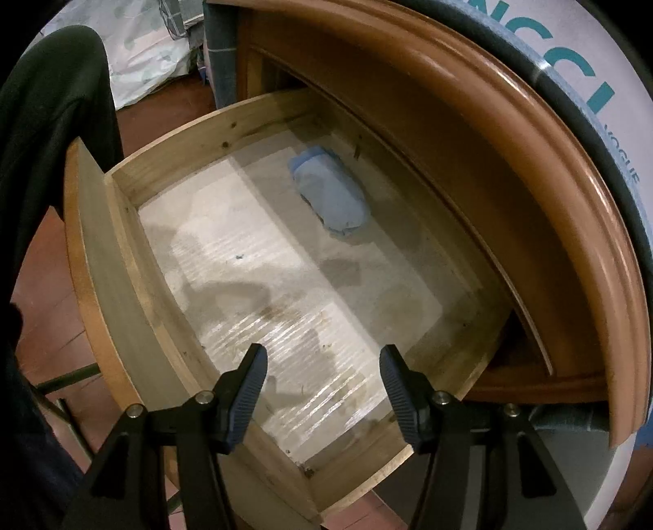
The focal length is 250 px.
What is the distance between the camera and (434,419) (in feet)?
0.228

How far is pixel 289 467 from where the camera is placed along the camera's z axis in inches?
8.28

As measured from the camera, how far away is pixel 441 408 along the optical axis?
70mm

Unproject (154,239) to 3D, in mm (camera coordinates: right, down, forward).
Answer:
(-222, -56, 276)

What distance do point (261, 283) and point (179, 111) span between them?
887 mm

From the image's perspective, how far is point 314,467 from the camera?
23.8cm

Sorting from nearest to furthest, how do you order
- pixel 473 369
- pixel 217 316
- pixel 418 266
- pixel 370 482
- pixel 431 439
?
pixel 431 439 < pixel 370 482 < pixel 473 369 < pixel 217 316 < pixel 418 266

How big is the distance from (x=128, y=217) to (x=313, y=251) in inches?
9.55

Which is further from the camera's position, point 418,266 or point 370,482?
point 418,266

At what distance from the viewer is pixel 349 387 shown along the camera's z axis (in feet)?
0.922

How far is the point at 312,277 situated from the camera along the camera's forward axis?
0.312 meters

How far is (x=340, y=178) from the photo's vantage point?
0.959 ft

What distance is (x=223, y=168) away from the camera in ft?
1.067

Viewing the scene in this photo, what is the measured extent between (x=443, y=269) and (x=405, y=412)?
1.005 ft

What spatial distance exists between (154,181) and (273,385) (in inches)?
12.18

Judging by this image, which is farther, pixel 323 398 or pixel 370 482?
pixel 323 398

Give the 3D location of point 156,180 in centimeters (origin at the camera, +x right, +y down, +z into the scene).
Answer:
(-22.9, -14.0, 27.3)
